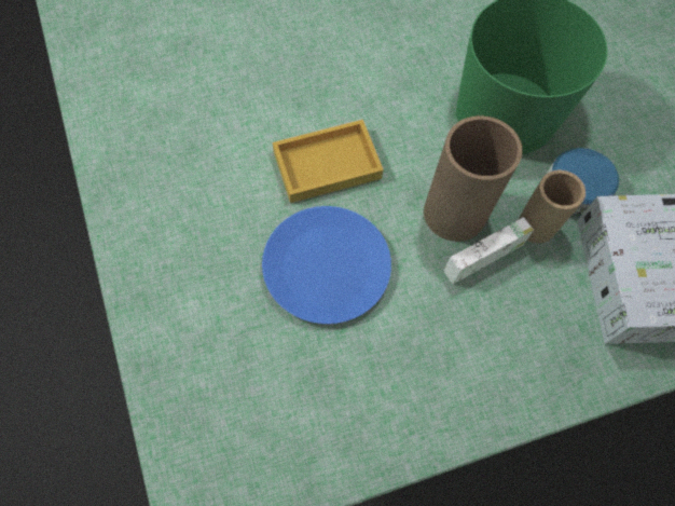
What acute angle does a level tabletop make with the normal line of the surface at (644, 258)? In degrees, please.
90°

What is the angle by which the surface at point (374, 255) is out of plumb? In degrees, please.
71°

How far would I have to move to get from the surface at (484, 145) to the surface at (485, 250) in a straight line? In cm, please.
12.5cm

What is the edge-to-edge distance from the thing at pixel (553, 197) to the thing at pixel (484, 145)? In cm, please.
3.8cm

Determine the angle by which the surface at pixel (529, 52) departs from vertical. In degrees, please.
5°

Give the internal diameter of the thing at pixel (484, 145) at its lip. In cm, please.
7.4cm

